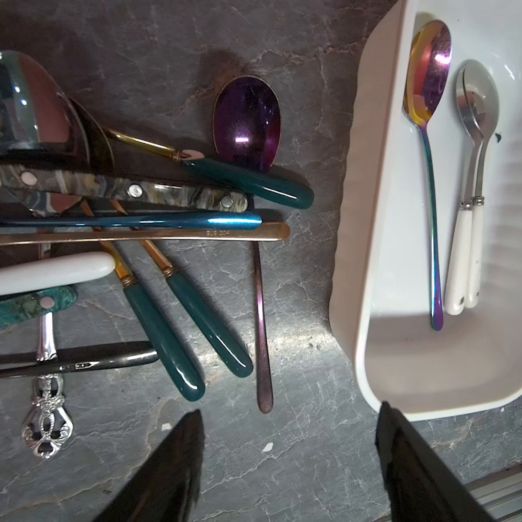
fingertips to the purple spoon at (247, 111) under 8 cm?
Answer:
No.
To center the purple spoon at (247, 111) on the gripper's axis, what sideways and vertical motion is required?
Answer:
Left 2.4 cm, then up 8.3 cm.
